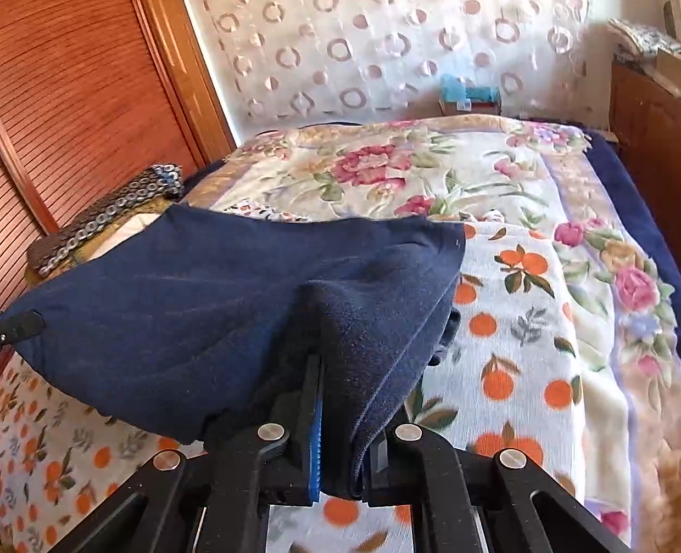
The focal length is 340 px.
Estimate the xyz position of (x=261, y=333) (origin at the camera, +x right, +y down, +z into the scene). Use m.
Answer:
(-0.033, 0.024, 0.138)

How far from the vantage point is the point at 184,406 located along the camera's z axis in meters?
0.128

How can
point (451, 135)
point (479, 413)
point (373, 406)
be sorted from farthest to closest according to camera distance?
1. point (451, 135)
2. point (479, 413)
3. point (373, 406)

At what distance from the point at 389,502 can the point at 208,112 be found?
2318 mm

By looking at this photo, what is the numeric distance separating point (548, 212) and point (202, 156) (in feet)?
4.088

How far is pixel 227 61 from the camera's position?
1736 millimetres

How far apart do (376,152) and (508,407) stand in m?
1.003

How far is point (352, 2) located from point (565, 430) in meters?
1.931

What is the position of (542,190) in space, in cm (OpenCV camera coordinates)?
(50.6, -21.9, 72.7)

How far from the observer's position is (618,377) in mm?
370

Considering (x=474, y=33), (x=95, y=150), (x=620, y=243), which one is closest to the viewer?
(x=620, y=243)

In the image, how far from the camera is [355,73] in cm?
165.2

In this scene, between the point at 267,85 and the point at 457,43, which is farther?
the point at 267,85

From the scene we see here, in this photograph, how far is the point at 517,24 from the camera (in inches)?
45.83

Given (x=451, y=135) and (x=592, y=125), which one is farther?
(x=592, y=125)

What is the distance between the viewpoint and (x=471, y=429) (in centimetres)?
14.5

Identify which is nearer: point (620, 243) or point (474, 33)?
point (620, 243)

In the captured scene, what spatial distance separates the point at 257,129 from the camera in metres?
2.079

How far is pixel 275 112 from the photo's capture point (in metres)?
1.957

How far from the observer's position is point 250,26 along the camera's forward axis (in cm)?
153.3

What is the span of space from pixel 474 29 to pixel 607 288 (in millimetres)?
1517

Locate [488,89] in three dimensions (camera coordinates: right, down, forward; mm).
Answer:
(768, -975, 1455)

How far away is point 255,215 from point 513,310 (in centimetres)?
80.4
